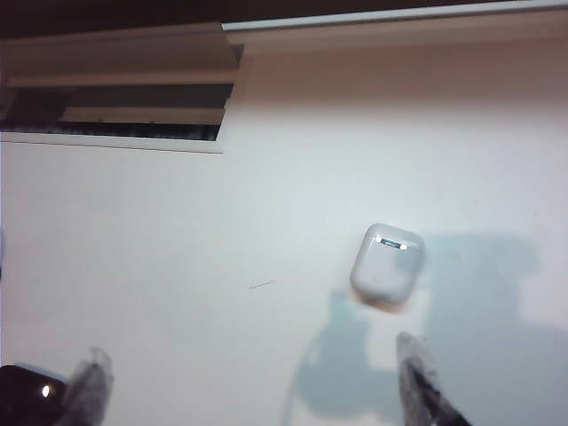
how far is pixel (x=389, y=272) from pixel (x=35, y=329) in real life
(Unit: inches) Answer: 13.0 in
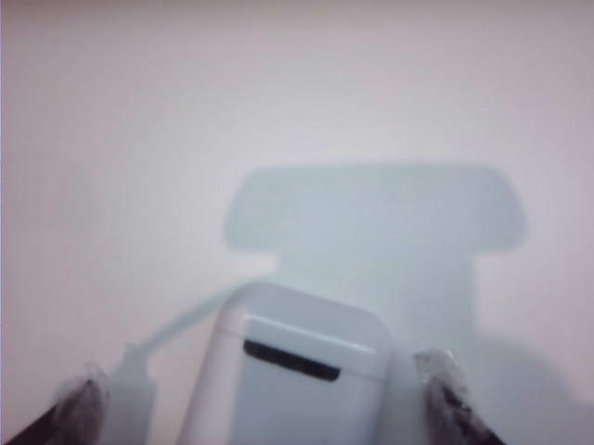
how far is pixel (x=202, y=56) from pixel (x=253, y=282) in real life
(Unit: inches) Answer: 3.2 in
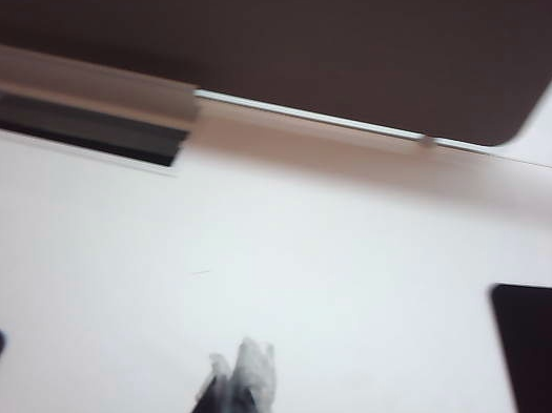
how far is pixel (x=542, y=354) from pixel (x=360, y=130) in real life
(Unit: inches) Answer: 13.6 in
